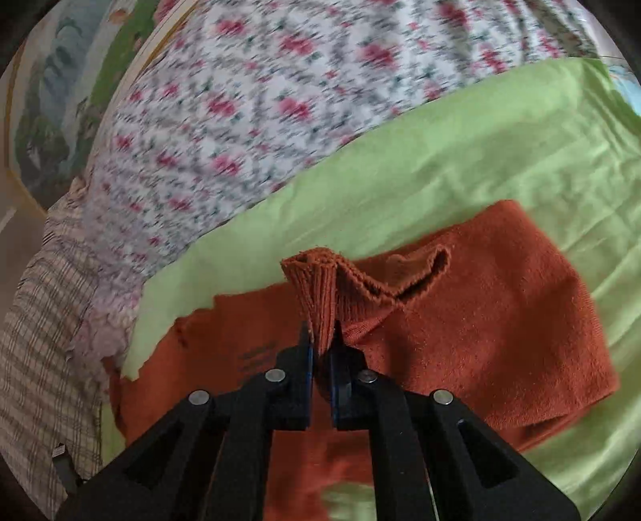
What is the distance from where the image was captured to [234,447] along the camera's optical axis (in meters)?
0.044

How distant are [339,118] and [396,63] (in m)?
0.117

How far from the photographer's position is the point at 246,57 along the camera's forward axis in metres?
0.245

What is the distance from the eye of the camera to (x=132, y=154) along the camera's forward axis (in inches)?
12.81

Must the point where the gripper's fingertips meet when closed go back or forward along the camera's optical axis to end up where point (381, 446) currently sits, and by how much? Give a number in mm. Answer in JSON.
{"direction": "back", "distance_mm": 83}

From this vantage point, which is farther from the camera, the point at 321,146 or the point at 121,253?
the point at 121,253

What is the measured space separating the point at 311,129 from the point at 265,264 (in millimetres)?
203

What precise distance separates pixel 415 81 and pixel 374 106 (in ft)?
0.234

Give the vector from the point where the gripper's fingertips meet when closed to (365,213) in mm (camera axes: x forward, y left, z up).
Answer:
(128, -50, 92)

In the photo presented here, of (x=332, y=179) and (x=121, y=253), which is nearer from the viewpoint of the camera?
(x=332, y=179)

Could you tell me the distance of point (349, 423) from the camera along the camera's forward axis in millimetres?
62

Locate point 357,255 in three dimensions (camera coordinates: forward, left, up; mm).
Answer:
(238, -39, 9)

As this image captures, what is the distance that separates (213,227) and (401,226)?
37.8cm

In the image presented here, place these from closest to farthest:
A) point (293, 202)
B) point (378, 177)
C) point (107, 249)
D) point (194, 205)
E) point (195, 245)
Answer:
point (378, 177) → point (293, 202) → point (194, 205) → point (195, 245) → point (107, 249)

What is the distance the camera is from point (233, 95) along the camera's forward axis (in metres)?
0.281

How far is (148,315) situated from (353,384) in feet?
2.278

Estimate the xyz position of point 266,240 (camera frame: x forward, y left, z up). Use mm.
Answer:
(355, 75, 36)

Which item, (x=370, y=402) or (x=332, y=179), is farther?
(x=332, y=179)

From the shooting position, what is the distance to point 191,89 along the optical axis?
268 mm

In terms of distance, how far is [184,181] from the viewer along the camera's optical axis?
381 millimetres

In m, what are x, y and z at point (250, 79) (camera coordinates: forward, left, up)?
(0.268, 0.095, 0.262)

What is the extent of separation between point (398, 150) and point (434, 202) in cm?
9.2

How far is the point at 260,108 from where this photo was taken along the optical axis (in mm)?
296

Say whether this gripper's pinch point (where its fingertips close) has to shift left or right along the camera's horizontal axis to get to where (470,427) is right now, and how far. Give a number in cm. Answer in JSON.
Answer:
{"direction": "right", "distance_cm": 4.1}

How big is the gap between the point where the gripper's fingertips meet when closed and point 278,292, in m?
0.171

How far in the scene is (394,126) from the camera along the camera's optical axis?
26.7 centimetres

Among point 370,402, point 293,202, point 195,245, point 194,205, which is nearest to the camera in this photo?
point 370,402
